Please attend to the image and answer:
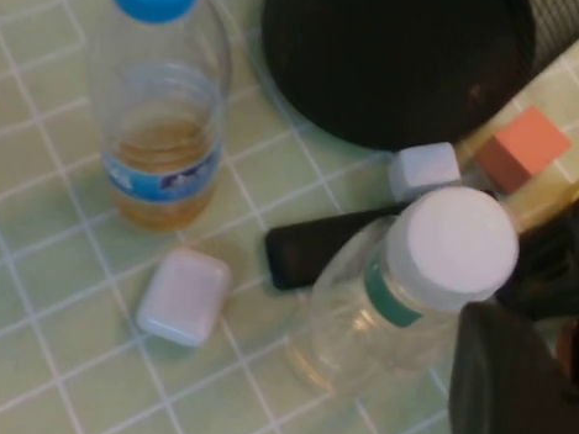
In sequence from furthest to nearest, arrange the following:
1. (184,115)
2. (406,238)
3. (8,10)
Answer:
(8,10), (184,115), (406,238)

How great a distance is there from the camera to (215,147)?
14.45 inches

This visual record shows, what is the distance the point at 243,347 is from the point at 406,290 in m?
0.198

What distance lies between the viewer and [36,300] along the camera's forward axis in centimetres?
43.3

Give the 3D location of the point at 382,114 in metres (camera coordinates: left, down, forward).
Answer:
(-0.056, -0.063, 0.454)

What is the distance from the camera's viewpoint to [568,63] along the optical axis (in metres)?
0.521

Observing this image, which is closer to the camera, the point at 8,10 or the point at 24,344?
the point at 24,344

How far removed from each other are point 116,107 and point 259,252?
169 millimetres

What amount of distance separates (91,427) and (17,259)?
10.9 centimetres

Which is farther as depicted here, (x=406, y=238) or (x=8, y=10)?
(x=8, y=10)

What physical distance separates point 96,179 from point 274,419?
0.182 metres

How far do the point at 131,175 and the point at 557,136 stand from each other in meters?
0.262

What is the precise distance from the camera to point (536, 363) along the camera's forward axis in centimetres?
9.1

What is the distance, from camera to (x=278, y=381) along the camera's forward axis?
0.431 m

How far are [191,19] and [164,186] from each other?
11.4 centimetres

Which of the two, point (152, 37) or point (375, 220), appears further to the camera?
point (375, 220)

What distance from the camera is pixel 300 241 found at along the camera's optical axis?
448 millimetres

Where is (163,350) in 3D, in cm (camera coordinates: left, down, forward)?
(7.3, 7.8, 43.0)

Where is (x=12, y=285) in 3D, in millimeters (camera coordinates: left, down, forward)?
(162, 40, 435)

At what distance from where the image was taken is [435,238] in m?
0.247

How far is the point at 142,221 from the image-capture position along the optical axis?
1.428ft

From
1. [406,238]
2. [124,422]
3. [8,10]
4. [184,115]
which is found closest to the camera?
[406,238]

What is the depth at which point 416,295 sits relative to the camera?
9.98 inches
